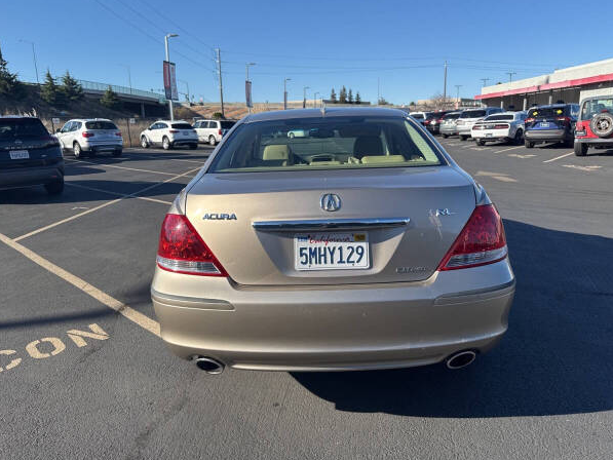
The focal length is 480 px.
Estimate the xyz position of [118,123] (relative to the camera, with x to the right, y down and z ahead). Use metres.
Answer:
(-19.34, -10.95, 49.70)

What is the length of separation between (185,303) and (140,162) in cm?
1804

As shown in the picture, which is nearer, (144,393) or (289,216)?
(289,216)

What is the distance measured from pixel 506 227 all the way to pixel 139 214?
19.5 feet

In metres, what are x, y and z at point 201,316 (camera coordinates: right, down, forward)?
(-0.50, 0.42, 2.33)

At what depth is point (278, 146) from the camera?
340 cm

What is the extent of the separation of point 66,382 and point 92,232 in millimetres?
4438

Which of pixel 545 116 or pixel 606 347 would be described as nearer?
pixel 606 347

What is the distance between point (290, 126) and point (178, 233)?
153cm

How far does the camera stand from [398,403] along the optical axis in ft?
8.95

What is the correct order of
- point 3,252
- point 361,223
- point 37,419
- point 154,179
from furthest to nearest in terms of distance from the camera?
point 154,179 > point 3,252 > point 37,419 > point 361,223

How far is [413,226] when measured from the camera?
2234mm

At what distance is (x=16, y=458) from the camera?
2.35m

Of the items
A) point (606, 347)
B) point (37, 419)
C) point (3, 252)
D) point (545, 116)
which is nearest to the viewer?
point (37, 419)

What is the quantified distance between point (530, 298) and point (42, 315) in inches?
162

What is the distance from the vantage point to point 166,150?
87.2 feet

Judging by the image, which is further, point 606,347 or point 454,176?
point 606,347

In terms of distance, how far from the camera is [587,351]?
3210mm

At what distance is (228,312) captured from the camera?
228 cm

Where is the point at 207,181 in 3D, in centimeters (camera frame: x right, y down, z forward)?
(-54, -27, 265)

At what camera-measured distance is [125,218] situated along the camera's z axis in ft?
26.4

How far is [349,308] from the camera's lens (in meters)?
2.22

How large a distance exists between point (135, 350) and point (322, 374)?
1.34 m
